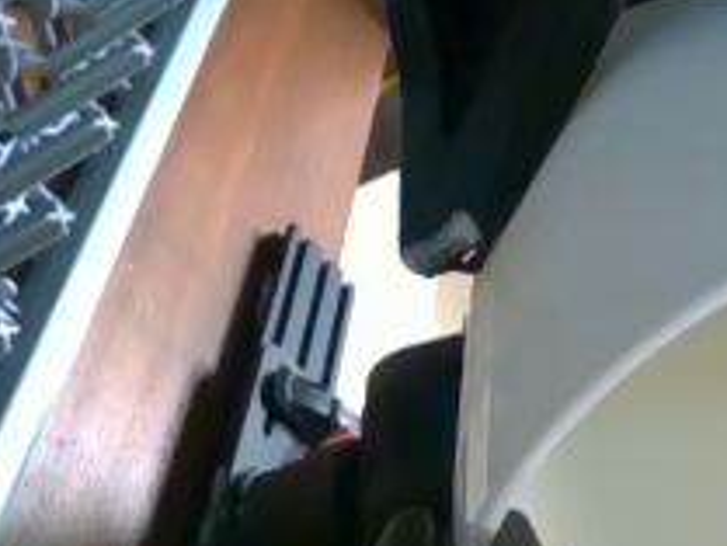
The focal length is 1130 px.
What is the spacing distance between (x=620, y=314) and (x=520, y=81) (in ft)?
0.162

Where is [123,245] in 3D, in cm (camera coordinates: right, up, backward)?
(-11.5, 1.4, -56.2)

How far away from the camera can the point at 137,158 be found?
1.808ft

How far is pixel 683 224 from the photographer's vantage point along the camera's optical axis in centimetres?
8.8

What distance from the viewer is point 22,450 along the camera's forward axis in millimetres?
424

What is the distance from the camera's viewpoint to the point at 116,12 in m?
0.525

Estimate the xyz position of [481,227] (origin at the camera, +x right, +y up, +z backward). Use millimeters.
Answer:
(14, 5, -127)

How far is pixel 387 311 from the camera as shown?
29.59 inches

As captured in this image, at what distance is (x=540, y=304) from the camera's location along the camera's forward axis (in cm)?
9.8

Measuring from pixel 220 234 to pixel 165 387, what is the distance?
0.111 metres

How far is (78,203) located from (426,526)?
45.8 cm

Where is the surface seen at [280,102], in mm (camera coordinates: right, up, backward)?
(-53, 112, -739)

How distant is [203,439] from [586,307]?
1.579 feet

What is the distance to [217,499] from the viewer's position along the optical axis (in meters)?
0.513

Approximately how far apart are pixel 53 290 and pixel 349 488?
0.479 feet

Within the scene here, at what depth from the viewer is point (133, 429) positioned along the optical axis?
52.1 centimetres

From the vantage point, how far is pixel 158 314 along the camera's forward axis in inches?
22.15
